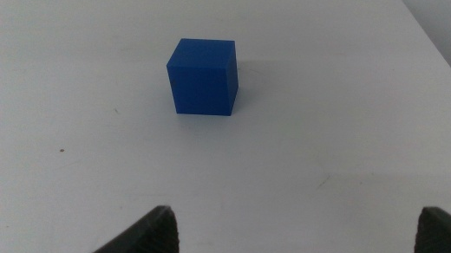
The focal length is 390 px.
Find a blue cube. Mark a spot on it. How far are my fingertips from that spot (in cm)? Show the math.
Where the fingertips would meet: at (295, 235), depth: about 11.9 cm
Blue cube: at (201, 76), depth: about 33.9 cm
Ahead = object depth - fingertip depth = 33.9 - 11.9 = 22.0 cm
Right of the fingertips: about -6.8 cm
Down from the fingertips: about -7.8 cm
Straight-line distance = sqrt(ahead^2 + right^2 + down^2) = sqrt(22.0^2 + (-6.8)^2 + (-7.8)^2) = 24.3 cm
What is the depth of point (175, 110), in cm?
37.5
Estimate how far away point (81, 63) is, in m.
0.44
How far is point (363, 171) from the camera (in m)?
0.31
